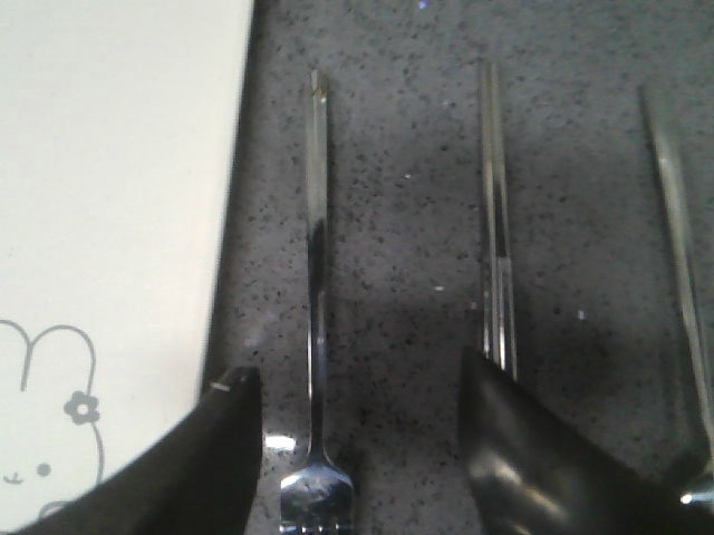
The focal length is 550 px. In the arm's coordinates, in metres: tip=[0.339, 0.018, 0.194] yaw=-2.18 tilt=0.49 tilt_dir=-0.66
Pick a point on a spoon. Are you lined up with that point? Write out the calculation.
Spoon: pixel (678, 245)
Where the gripper would land: (360, 372)
Error right in the picture ≈ 0.120 m
Error up in the picture ≈ 0.043 m
Picture right, in the arm's axes = (cos(yaw), sin(yaw)) = (cos(-2.18), sin(-2.18)) = (-0.572, -0.820)
Picture up, in the arm's axes = (-sin(yaw), cos(yaw)) = (0.820, -0.572)
Move = error right * picture right + error up * picture up = 0.120 * (-0.572, -0.820) + 0.043 * (0.820, -0.572) = (-0.033, -0.123) m
Goal = tip + move = (0.339, 0.018) + (-0.033, -0.123) = (0.306, -0.105) m
Length of the move = sqrt((-0.033)^2 + (-0.123)^2) = 0.127 m
Lined up (within 0.02 m)? 0.127 >= 0.02, so no
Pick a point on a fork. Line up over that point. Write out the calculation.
Fork: pixel (317, 289)
Where the gripper would land: (360, 372)
Error right in the picture ≈ -0.015 m
Error up in the picture ≈ 0.030 m
Picture right, in the arm's axes = (cos(yaw), sin(yaw)) = (cos(-2.18), sin(-2.18)) = (-0.572, -0.820)
Picture up, in the arm's axes = (-sin(yaw), cos(yaw)) = (0.820, -0.572)
Move = error right * picture right + error up * picture up = -0.015 * (-0.572, -0.820) + 0.030 * (0.820, -0.572) = (0.033, -0.005) m
Goal = tip + move = (0.339, 0.018) + (0.033, -0.005) = (0.372, 0.013) m
Length of the move = sqrt(0.033^2 + (-0.005)^2) = 0.033 m
Lined up to begin with (within 0.02 m)? 0.033 >= 0.02, so no
